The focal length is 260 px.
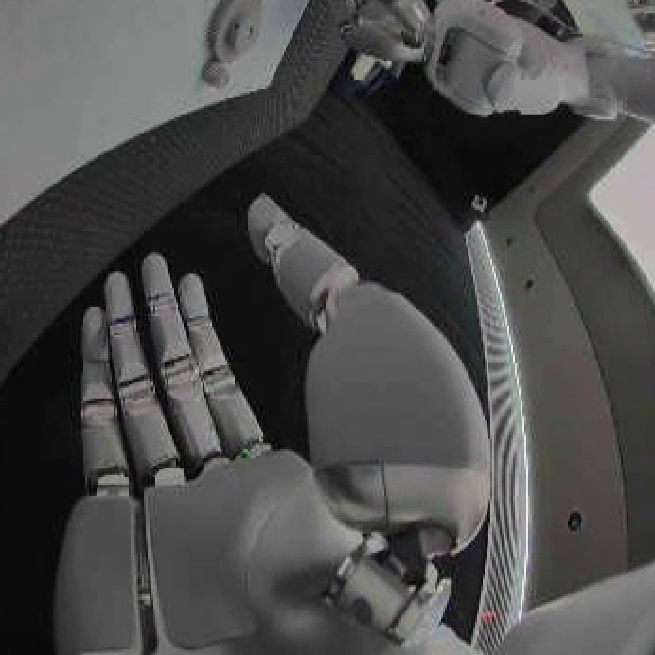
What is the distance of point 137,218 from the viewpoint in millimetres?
213

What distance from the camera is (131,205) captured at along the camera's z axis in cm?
19.1

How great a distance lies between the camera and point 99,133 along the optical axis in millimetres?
101

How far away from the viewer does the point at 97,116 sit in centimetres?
9.1

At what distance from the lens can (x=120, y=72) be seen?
0.284ft

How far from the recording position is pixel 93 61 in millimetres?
65

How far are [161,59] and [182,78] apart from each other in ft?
0.110

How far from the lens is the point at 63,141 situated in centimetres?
7.7

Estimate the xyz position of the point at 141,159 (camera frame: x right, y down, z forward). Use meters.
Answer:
(-0.161, -0.121, 0.166)

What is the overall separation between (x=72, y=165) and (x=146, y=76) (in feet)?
0.231

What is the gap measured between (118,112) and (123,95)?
0.011m

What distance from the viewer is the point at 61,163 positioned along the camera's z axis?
84 mm

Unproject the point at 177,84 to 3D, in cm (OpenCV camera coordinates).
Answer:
(-11.1, -15.5, 14.0)

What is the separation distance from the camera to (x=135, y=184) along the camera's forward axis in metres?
0.179

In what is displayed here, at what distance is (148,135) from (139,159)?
0.020 metres

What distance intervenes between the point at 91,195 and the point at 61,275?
0.068m

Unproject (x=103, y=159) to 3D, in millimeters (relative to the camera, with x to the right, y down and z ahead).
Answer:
(-163, -101, 124)

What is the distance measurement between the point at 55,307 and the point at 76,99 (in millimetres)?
169
